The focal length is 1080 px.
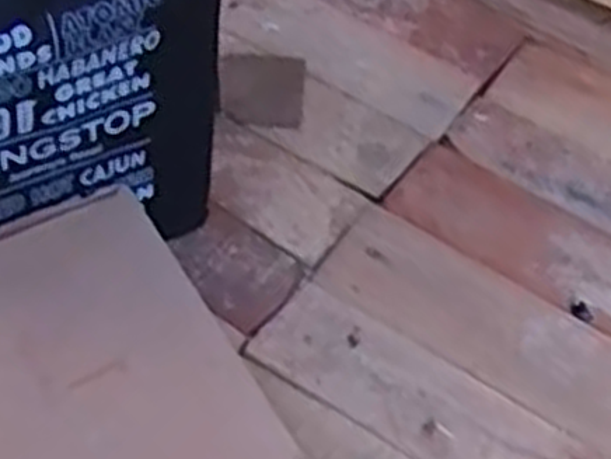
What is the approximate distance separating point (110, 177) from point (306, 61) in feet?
0.976

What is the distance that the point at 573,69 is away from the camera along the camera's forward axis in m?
1.019

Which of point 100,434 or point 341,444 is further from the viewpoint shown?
point 341,444

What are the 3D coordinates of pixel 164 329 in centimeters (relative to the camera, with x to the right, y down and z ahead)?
(-9.0, 6.4, 68.2)

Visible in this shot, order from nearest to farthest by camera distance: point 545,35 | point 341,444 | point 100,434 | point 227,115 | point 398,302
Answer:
point 100,434 < point 341,444 < point 398,302 < point 227,115 < point 545,35

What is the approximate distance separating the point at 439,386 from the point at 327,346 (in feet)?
0.286

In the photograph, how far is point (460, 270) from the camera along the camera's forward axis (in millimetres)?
870

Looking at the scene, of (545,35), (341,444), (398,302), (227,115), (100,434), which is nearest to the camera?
(100,434)

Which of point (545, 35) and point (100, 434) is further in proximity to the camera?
point (545, 35)

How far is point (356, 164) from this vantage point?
3.042 feet

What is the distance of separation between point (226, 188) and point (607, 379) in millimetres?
332

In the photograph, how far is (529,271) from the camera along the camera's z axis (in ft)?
2.867

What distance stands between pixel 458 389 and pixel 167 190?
0.857 feet

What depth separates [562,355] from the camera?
828 mm

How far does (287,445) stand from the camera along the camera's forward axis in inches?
24.73

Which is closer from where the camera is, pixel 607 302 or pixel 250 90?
pixel 607 302

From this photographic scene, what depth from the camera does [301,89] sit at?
96.6 centimetres

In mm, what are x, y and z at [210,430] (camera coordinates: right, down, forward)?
(-56, 119, 630)

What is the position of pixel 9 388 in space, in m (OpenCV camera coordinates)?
(-0.185, 0.099, 0.654)

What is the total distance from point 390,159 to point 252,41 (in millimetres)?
173

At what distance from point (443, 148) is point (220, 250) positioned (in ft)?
0.737

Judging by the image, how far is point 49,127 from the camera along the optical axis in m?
0.681

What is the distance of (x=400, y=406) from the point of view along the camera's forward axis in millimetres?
786
